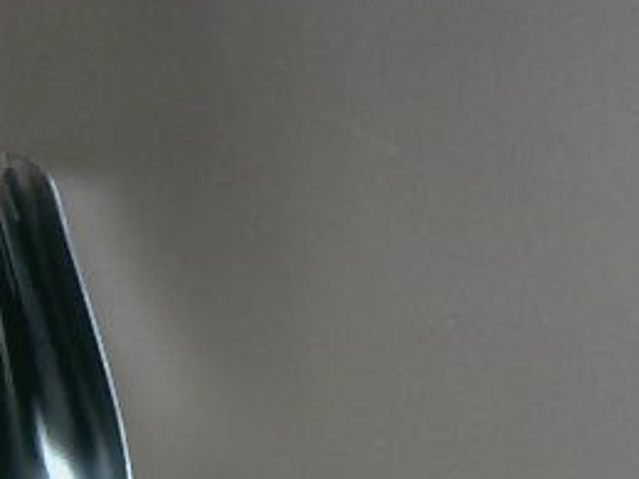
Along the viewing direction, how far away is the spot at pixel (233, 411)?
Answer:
32.7 cm
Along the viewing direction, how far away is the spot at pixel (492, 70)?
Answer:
32.2 cm
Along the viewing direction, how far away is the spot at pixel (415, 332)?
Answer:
32.2 cm
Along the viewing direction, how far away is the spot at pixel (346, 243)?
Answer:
32.5 cm
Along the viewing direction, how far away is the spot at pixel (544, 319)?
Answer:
31.8 cm
